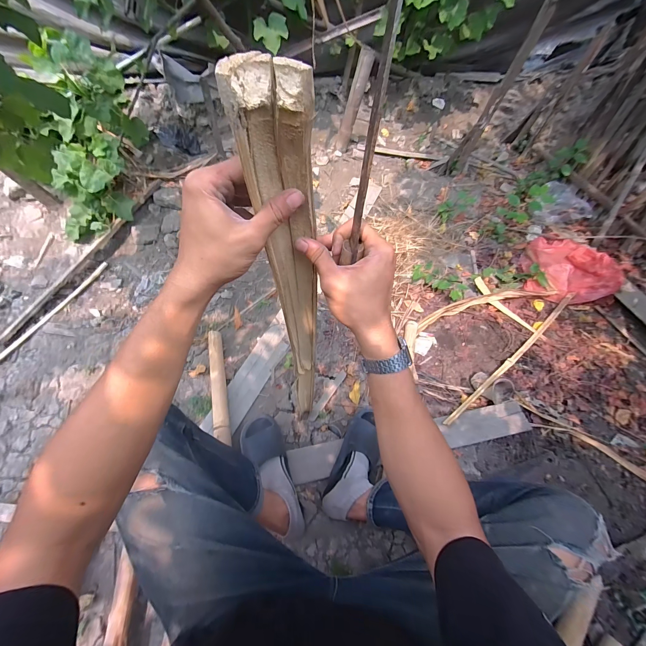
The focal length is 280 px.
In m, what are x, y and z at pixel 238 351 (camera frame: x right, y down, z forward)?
(-0.313, 0.104, 1.046)

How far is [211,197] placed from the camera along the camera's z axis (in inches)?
9.15

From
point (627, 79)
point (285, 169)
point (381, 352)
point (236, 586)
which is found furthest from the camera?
point (627, 79)

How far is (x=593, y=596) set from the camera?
641 millimetres

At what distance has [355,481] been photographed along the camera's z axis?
2.304ft

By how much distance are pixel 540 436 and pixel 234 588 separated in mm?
979

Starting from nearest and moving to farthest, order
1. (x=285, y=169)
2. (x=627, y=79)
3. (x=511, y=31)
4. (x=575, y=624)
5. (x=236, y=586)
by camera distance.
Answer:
(x=285, y=169) → (x=236, y=586) → (x=575, y=624) → (x=627, y=79) → (x=511, y=31)

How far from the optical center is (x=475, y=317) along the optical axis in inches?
45.42

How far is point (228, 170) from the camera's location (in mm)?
234

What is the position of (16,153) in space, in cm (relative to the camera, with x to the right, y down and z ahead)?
(-78.2, -43.3, 71.9)

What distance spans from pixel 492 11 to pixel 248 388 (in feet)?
6.602

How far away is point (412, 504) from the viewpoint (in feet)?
1.054

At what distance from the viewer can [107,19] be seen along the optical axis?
1.023m

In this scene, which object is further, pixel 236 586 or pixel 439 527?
pixel 236 586

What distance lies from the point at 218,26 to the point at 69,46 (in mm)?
535

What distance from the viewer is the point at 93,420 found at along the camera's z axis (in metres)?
0.232

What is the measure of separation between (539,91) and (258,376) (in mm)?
2257

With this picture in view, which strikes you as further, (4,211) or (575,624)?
(4,211)

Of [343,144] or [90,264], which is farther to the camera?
[343,144]

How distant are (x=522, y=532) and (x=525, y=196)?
5.230ft

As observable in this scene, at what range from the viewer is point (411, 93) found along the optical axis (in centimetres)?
164.3

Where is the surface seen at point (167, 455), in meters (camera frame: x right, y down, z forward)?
(-0.247, 0.210, 0.448)

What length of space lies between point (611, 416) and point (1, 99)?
1.852m
